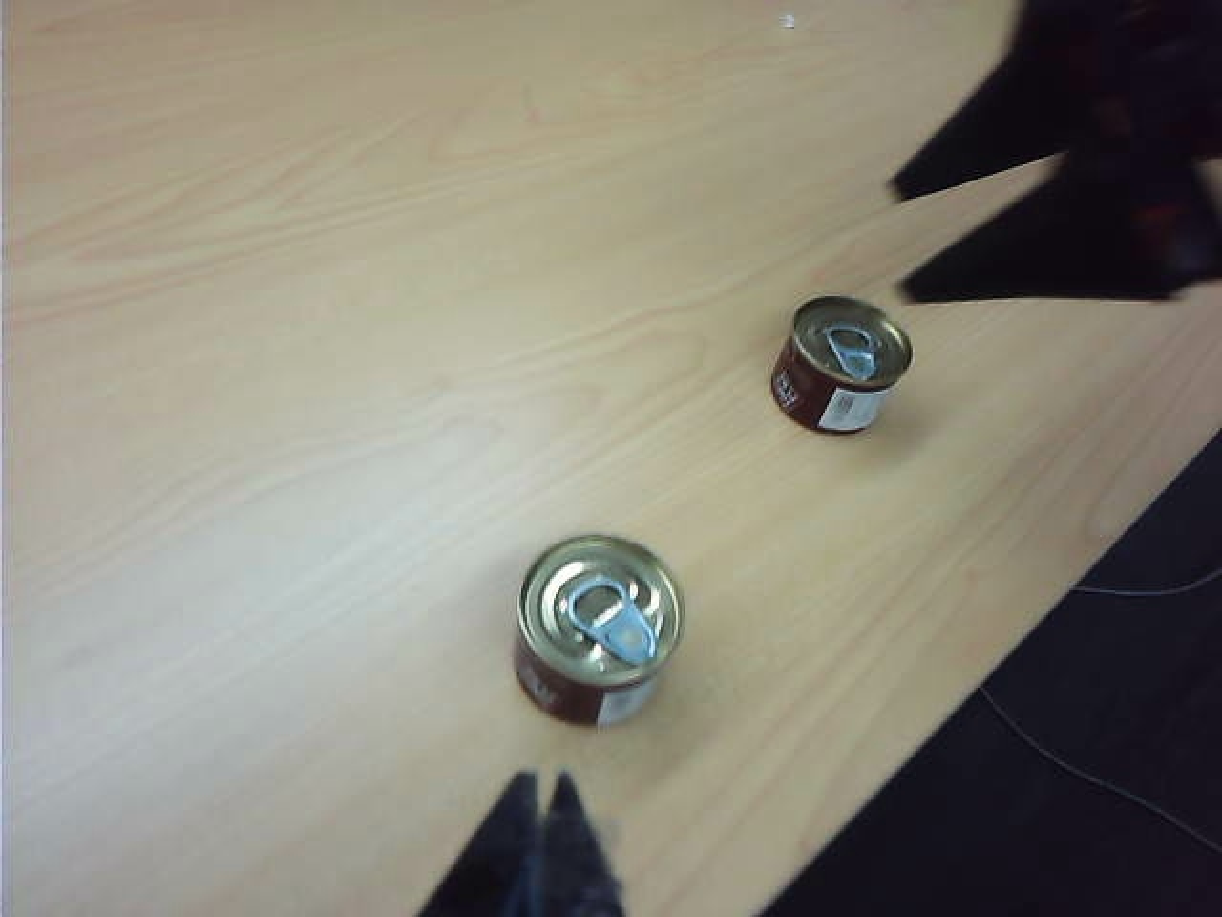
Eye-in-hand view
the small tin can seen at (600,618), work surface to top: 3.6cm
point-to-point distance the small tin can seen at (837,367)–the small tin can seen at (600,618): 16.8cm
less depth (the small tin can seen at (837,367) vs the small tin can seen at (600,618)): the small tin can seen at (600,618)
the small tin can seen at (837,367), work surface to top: 3.8cm
